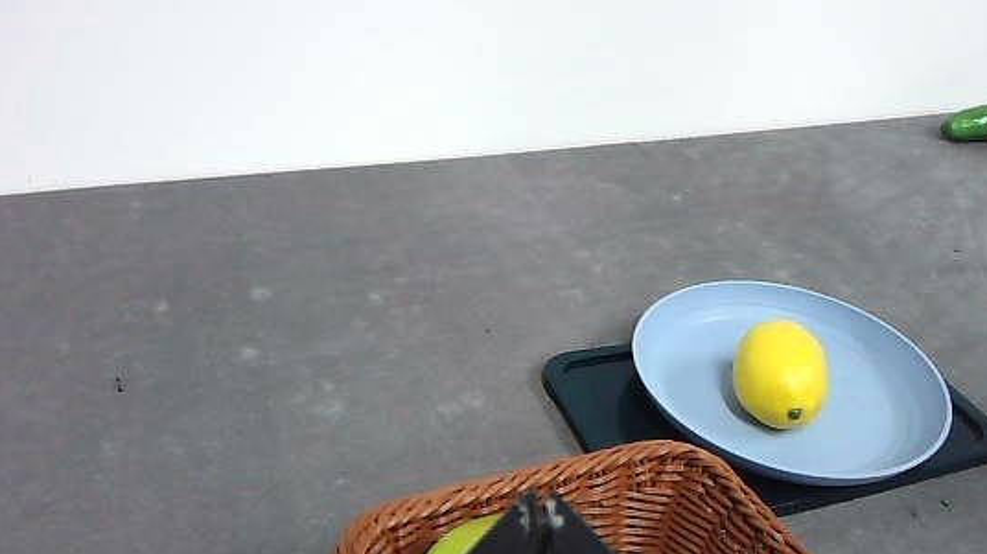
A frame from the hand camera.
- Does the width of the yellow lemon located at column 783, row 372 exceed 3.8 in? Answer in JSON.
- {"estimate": false}
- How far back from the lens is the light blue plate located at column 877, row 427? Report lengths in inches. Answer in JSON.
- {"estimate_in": 21.3}
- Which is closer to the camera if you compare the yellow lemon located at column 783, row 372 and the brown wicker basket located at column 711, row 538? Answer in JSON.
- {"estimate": "brown wicker basket"}
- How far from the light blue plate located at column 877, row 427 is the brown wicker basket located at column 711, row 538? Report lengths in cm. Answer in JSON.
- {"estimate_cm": 19.2}
